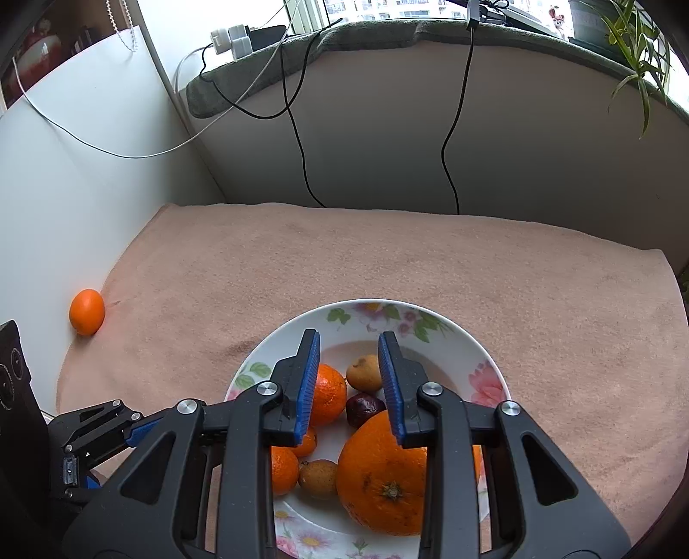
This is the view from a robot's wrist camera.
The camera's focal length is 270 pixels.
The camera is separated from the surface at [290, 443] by 0.06 metres.
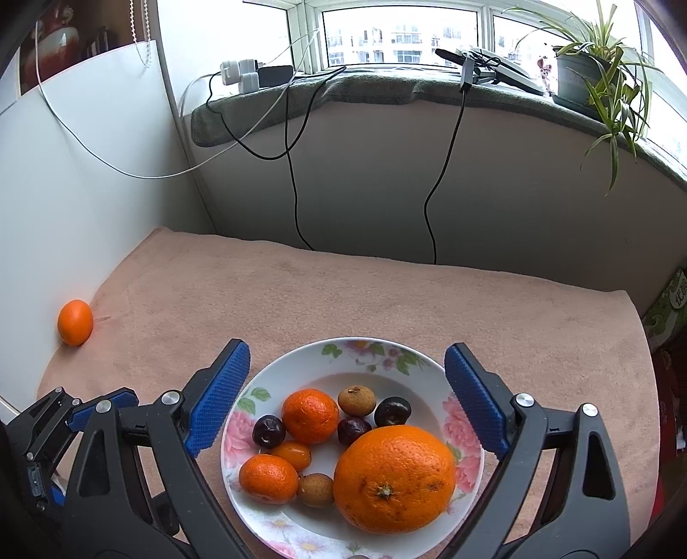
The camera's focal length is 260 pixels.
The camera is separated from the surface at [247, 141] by 0.40 metres.
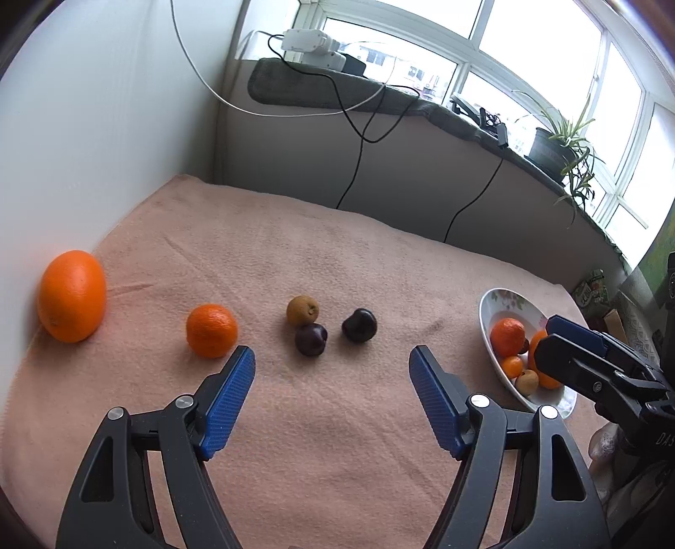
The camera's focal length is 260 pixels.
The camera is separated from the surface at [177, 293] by 0.19 metres.
